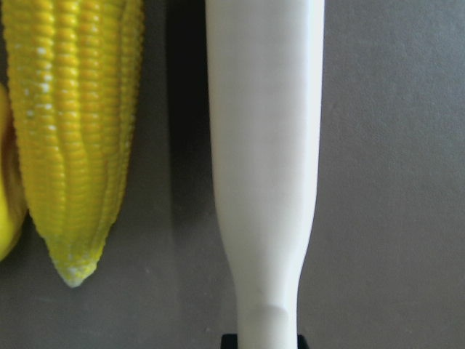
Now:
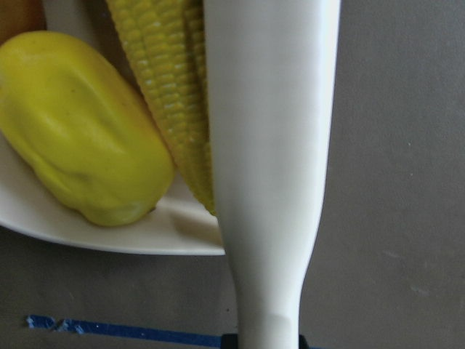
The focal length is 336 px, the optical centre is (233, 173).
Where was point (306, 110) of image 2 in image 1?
moved
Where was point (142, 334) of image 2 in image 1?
out of view
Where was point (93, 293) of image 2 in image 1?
out of view
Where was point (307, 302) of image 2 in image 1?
out of view
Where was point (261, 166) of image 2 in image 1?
moved
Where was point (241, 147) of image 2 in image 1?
moved
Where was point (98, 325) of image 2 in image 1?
out of view
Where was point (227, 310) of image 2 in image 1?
out of view
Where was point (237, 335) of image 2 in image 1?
on the gripper
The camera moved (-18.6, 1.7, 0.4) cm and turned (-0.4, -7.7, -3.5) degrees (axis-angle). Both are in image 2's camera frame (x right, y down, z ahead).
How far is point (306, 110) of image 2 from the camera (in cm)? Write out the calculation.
Match in image 1: it moved, so can't triangulate
Depth by eye ≈ 9.8 cm
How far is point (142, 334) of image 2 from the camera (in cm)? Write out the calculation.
Match in image 1: out of view, so can't triangulate
Depth by eye ≈ 23.2 cm
